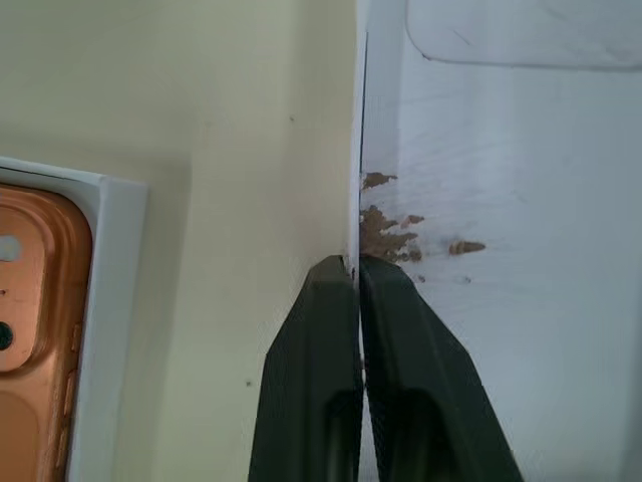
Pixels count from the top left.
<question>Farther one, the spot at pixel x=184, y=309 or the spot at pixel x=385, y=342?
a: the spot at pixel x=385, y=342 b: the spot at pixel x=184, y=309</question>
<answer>b</answer>
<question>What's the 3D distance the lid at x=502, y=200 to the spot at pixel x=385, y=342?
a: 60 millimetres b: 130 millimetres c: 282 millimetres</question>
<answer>a</answer>
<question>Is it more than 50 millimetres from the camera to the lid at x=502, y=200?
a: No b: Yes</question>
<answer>b</answer>
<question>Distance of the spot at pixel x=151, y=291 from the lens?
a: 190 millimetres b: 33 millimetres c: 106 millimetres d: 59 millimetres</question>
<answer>c</answer>
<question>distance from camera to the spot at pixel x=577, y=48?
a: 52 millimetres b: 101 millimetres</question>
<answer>b</answer>
